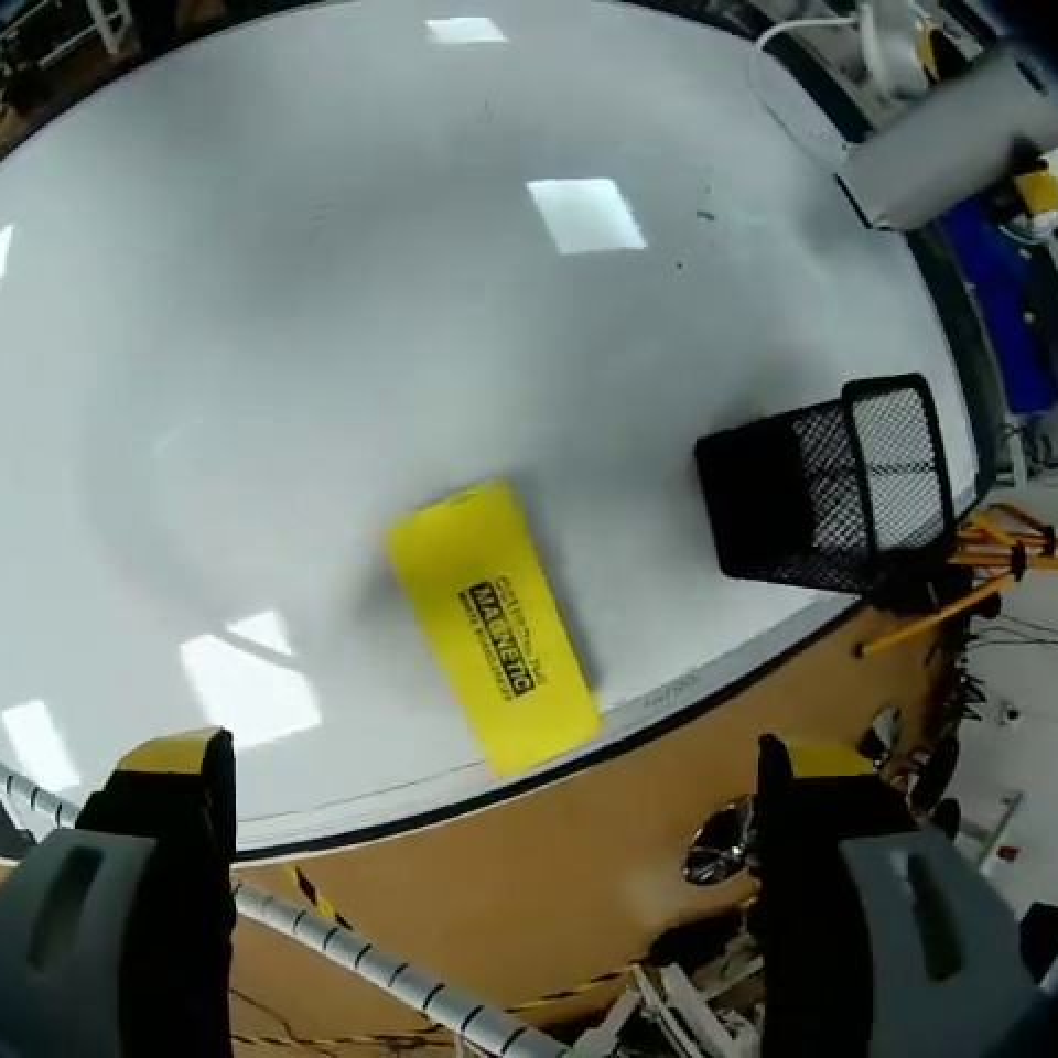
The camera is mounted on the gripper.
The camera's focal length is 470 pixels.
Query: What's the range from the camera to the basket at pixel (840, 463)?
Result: 0.126 m.
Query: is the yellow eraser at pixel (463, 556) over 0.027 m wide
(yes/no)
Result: Yes.
